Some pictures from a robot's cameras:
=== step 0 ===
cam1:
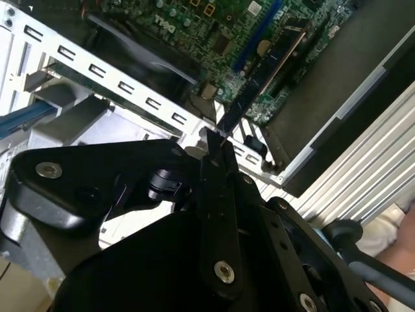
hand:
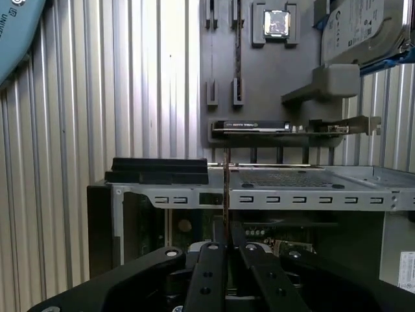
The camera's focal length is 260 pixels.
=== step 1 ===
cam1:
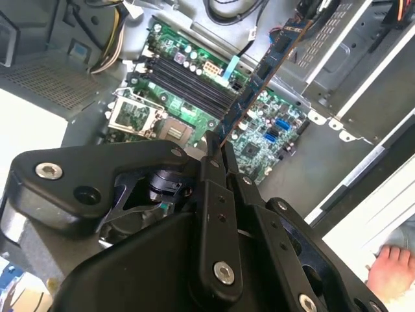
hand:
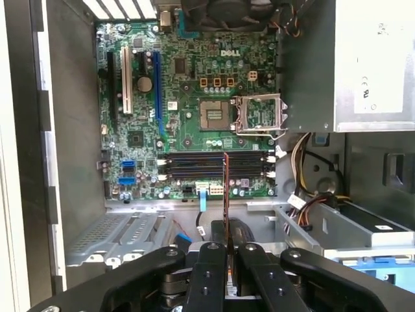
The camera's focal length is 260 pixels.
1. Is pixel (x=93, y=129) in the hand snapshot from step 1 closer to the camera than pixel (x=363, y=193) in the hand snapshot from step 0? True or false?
false
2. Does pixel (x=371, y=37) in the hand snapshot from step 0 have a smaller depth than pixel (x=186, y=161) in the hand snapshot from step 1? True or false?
true
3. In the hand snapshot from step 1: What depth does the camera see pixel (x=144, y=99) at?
35.3 centimeters
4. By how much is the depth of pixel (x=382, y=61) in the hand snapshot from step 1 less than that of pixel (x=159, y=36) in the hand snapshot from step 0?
14.3 centimeters
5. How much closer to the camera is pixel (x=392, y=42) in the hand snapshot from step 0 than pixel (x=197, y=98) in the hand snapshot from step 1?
12.3 centimeters
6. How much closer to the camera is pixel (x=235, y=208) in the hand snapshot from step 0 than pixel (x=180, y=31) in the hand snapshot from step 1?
13.2 centimeters
